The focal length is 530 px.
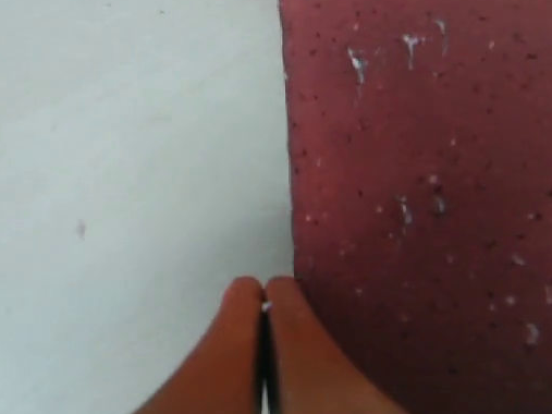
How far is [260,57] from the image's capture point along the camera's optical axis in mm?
226

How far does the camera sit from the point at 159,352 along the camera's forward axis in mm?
195

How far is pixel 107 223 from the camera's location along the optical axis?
0.198 meters

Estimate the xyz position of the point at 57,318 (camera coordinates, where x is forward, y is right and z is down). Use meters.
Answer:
(0.187, -0.076, 0.039)

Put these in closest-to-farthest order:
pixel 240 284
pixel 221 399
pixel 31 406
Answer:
1. pixel 221 399
2. pixel 240 284
3. pixel 31 406

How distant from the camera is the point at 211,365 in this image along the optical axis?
8.2 centimetres

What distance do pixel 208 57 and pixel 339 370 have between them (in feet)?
0.554

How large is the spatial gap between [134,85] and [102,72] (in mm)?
13

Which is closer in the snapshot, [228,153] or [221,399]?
[221,399]

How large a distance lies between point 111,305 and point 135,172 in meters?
0.050

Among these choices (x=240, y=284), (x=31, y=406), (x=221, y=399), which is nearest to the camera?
(x=221, y=399)

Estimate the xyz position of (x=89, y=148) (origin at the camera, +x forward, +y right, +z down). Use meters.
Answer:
(0.201, -0.071, -0.022)

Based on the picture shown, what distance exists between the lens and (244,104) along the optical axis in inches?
8.68

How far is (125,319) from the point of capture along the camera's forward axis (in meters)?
0.193

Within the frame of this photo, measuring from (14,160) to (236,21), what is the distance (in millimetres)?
106

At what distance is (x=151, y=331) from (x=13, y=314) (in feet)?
0.154

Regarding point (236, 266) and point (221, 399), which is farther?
point (236, 266)

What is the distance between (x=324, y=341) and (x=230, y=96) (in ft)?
0.491

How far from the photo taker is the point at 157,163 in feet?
0.679

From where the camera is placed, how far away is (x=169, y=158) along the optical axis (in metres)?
0.209

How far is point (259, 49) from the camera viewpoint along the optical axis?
0.227 metres

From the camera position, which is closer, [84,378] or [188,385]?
[188,385]

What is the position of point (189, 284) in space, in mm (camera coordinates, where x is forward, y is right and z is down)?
(201, -32, 29)
